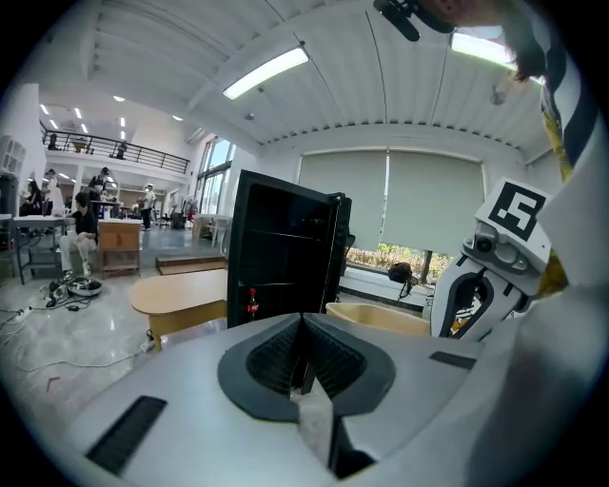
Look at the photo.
In terms of depth, which comes first from the camera: the little red bottle near 251,303 or the surface at 369,227?
1: the little red bottle near 251,303
2: the surface at 369,227
1
If I'm looking through this camera, how far away is the surface at 328,128?
1: 122cm
2: 64cm
3: 231cm
4: 34cm
3
What's the distance from my viewpoint to the surface at 427,224?
1: 184cm
2: 73cm
3: 116cm
4: 46cm
1
Could you estimate how far the surface at 358,307 is from the camera?
1: 17cm
2: 8cm
3: 12cm
4: 24cm
4
Between the surface at 300,190 and the surface at 265,143, which is further from where the shot was taken?
1: the surface at 300,190
2: the surface at 265,143
2
